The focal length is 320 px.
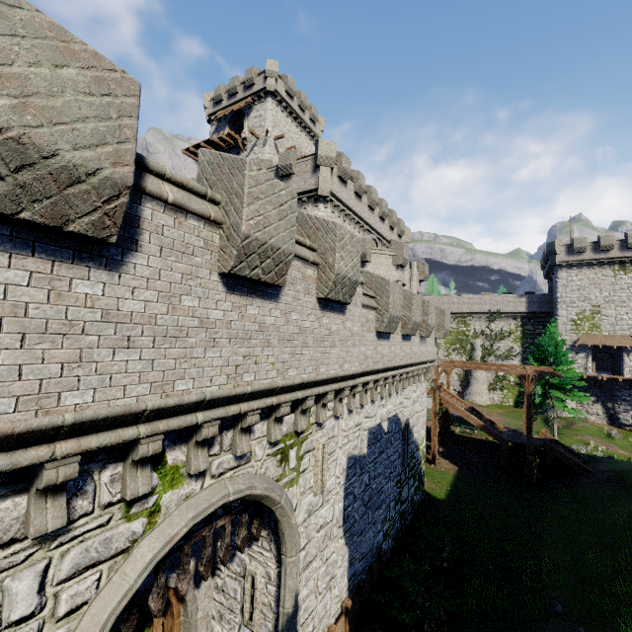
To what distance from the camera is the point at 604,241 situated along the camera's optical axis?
38.7 meters

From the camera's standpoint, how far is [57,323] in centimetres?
328

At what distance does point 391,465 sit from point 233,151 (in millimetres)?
37070

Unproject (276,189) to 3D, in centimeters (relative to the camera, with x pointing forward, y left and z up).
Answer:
(546, 69, 219)

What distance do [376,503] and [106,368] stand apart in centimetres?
1220

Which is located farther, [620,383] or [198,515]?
[620,383]

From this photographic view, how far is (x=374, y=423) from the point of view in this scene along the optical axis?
40.4 ft

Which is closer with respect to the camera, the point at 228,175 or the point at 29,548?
the point at 29,548

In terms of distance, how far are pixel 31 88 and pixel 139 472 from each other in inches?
174

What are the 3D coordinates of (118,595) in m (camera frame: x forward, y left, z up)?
(4.07, 2.55, -3.60)

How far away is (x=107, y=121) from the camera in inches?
125

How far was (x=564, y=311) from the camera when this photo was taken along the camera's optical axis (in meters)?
41.0

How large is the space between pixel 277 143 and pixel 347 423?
115ft

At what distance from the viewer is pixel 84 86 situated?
301cm

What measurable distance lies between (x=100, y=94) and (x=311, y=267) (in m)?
4.84

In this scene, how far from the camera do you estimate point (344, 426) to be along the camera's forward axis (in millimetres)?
10070

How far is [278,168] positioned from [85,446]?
24872 millimetres

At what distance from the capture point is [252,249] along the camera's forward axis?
5.08m

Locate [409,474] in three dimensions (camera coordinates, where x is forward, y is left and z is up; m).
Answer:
(16.53, -4.88, -8.29)

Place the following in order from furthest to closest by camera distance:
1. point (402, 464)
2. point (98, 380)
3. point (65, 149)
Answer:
point (402, 464), point (98, 380), point (65, 149)

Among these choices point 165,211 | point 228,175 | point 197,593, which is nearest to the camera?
point 165,211

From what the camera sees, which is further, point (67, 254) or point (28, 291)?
point (67, 254)

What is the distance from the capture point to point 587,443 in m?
28.8
